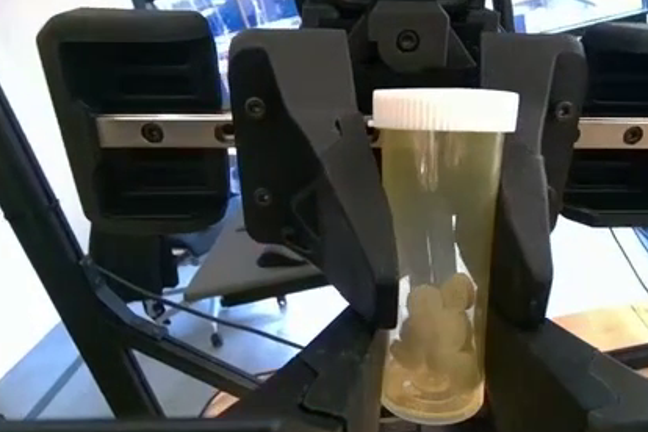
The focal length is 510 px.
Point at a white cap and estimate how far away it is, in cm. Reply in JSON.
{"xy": [410, 108], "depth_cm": 9.0}
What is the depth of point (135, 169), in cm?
14.2
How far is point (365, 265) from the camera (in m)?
0.09
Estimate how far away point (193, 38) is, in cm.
12.6
